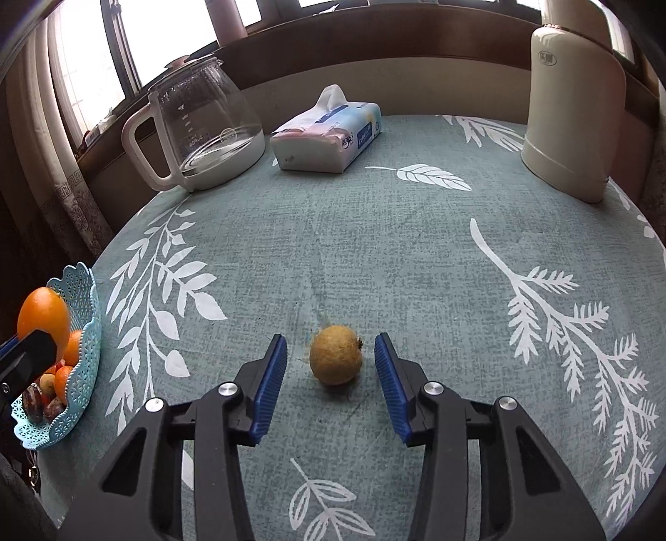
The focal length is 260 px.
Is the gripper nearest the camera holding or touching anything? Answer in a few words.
No, its jaws are open and empty.
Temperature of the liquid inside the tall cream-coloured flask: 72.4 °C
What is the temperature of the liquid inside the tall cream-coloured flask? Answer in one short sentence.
The liquid inside the flask is at 72.4 °C.
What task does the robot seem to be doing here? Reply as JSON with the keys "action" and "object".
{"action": "picking up", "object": "small round brown fruit"}
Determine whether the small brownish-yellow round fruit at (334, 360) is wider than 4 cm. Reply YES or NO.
NO
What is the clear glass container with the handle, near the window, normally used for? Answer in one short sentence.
It is normally used for holding and pouring water or other drinks.
